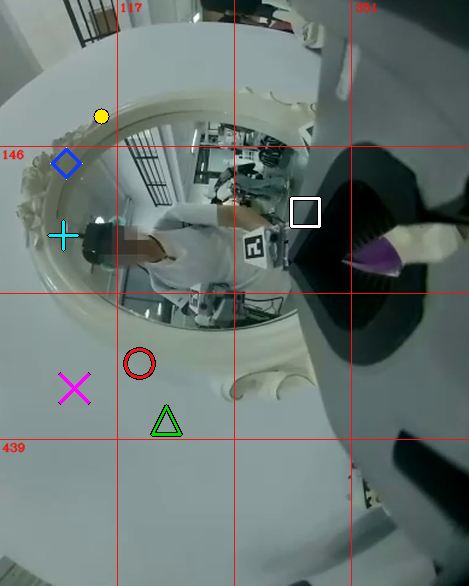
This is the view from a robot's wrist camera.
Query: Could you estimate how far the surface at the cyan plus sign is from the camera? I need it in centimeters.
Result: 22.2 cm
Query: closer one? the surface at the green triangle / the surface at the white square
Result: the surface at the white square
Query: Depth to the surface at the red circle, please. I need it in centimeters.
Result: 21.7 cm
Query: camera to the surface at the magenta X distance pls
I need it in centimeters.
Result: 19.4 cm
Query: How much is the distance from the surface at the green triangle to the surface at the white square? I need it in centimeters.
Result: 28.2 cm
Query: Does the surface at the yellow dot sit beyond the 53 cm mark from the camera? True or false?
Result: false
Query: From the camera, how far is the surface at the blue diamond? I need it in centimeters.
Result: 20.9 cm
